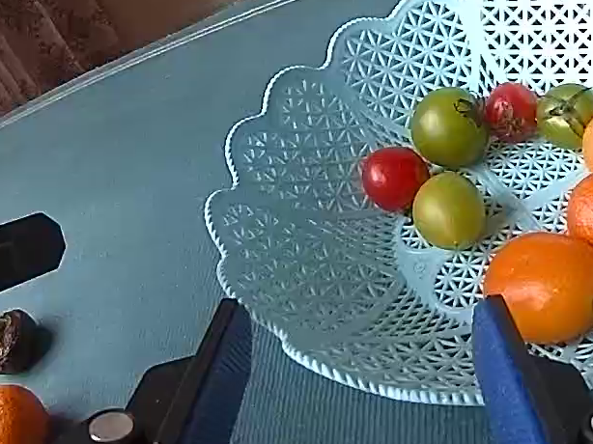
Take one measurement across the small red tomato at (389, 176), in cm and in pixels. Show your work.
Actual span ≈ 2.6 cm
Opposite edges: (373, 201), (409, 149)
Span in the image = √((409 − 373)² + (201 − 149)²) = 63 px
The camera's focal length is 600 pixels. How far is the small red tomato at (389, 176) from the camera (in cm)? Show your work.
Depth = focal length × actual span / span in the image = 600 × 2.6 / 63 = 24.8 cm
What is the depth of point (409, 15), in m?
0.283
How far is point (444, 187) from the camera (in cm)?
21.6
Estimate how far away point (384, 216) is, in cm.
25.3
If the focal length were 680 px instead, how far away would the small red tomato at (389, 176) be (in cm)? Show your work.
Depth = focal length × actual span / span in the image = 680 × 2.6 / 63 = 28.1 cm
